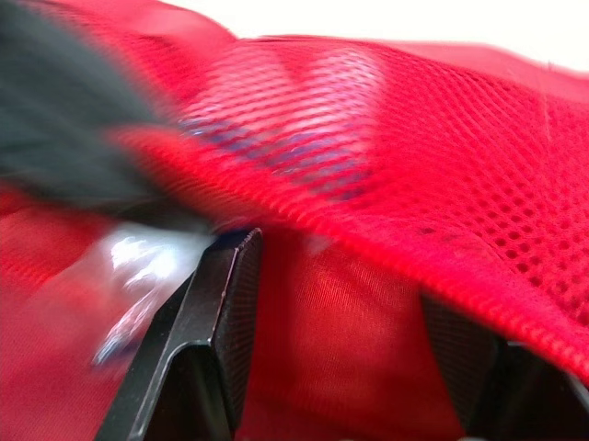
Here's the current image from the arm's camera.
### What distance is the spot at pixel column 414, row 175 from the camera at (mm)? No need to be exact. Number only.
92

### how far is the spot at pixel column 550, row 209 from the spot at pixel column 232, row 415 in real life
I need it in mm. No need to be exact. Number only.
82

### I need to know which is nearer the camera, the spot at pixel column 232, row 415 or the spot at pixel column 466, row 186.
spot at pixel column 232, row 415

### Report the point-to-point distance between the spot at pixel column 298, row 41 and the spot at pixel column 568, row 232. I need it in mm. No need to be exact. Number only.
93

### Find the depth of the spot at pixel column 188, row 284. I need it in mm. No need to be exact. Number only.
69

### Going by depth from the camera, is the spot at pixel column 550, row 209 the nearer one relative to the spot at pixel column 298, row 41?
yep

